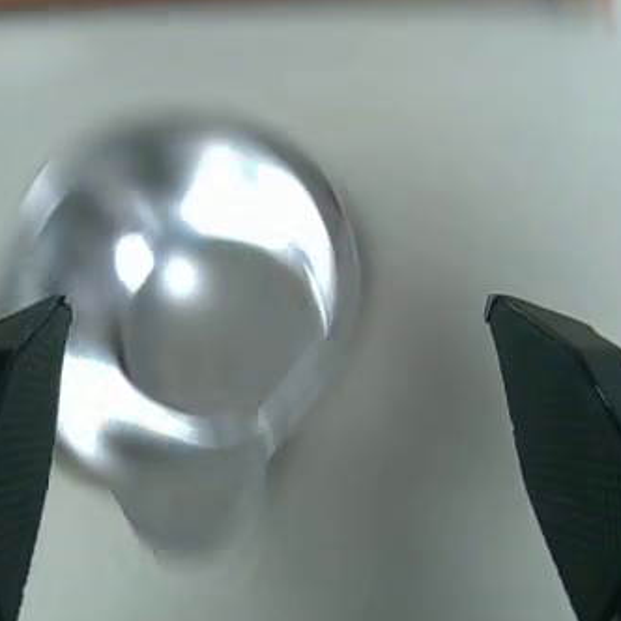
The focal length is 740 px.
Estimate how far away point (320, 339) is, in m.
0.204
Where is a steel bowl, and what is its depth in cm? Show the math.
Pixel: (193, 238)
Edges: (73, 459), (271, 135)
Size in pixels = √((271 − 73)² + (459 − 135)²) = 380 px
Actual size ≈ 12.4 cm
Depth = focal length × actual size / size in pixels = 740 × 12.4 / 380 = 24.1 cm
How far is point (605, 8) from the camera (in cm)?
20.1
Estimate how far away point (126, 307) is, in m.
0.250
